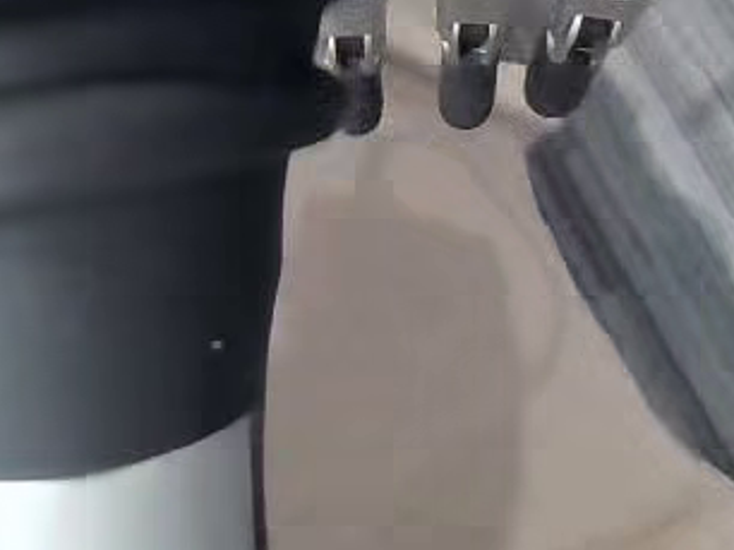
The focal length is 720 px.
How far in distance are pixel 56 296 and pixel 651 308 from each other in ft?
2.148

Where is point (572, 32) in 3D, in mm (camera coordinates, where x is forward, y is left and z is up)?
(149, -42, 50)

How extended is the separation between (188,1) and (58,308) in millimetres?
22

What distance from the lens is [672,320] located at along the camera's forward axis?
63.0cm

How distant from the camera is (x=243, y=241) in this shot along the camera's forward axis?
0.057 meters

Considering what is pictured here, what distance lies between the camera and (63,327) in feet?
0.161

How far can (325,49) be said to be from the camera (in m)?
0.140

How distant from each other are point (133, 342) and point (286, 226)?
18.8cm

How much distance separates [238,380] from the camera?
0.197ft

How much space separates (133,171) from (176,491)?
0.025 meters

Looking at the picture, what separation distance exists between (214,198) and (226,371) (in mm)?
14

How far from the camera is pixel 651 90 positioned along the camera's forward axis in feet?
2.197

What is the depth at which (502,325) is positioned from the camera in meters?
0.290

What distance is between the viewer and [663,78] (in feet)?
2.183

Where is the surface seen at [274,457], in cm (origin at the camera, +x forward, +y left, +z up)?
(18.1, 2.3, -4.6)

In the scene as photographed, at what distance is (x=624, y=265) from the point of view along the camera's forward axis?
661 mm

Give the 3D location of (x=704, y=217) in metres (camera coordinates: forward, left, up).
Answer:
(0.627, -0.292, 0.050)
